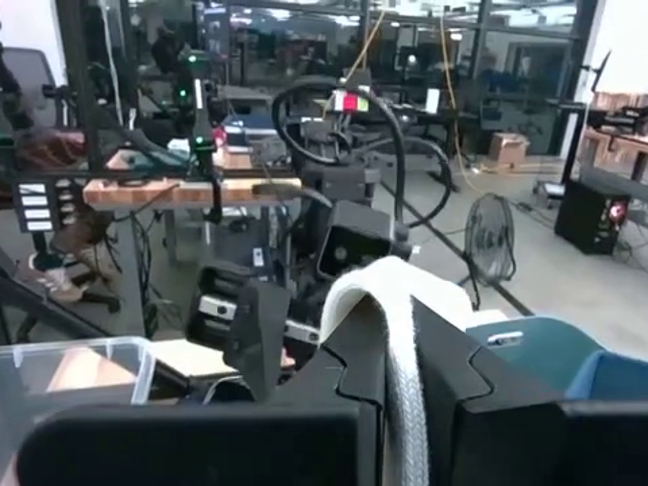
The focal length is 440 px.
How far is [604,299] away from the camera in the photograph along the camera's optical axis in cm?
243.2

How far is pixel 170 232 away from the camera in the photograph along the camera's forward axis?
270.2 cm

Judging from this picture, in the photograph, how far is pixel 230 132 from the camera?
67.82 inches

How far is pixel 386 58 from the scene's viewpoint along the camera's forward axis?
14.465ft

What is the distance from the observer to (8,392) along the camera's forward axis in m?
0.49

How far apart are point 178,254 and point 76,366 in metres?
2.13

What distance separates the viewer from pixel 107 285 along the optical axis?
2.18m

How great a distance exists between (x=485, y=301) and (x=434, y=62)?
10.179 feet

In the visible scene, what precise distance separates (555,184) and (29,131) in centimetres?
405.9

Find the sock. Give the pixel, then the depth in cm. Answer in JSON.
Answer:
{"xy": [390, 292], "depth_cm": 9.6}

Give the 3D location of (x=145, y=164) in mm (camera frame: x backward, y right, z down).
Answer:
(-1590, -626, -278)

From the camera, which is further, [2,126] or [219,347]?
[2,126]

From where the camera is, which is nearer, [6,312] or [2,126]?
[6,312]

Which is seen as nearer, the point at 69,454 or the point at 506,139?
the point at 69,454

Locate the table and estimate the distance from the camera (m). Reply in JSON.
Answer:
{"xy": [153, 193], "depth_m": 1.442}

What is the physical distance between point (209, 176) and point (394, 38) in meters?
3.59

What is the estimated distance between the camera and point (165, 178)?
1.51 metres

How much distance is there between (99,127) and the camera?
57.54 inches

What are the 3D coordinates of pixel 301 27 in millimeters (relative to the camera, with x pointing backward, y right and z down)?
(-4112, -203, -2015)
